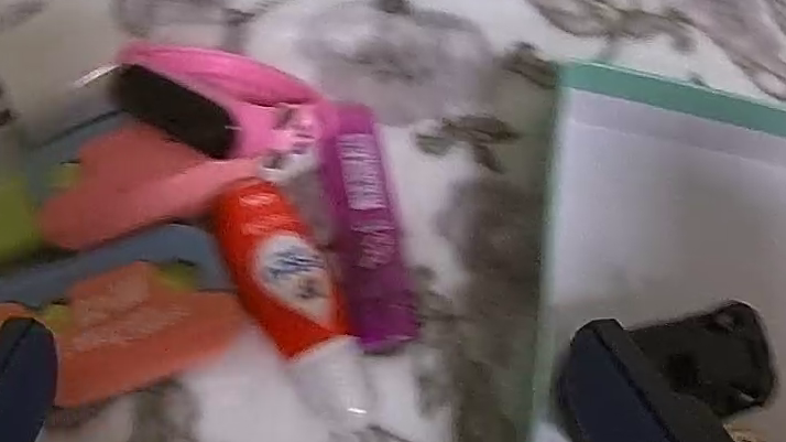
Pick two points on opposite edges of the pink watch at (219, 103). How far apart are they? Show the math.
Physical size ≈ 6.5 cm
Endpoints: (117, 65), (316, 140)
Size in pixels = √((316 - 117)² + (140 - 65)²) = 213 px
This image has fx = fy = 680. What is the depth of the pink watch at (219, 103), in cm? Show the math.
Depth = focal length · physical size / size in pixels = 680 · 6.5 / 213 = 20.8 cm
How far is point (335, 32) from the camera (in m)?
0.253
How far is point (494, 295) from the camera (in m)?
0.202
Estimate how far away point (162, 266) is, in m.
0.182
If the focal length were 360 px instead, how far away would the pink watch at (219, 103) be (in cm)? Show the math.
Depth = focal length · physical size / size in pixels = 360 · 6.5 / 213 = 11.0 cm
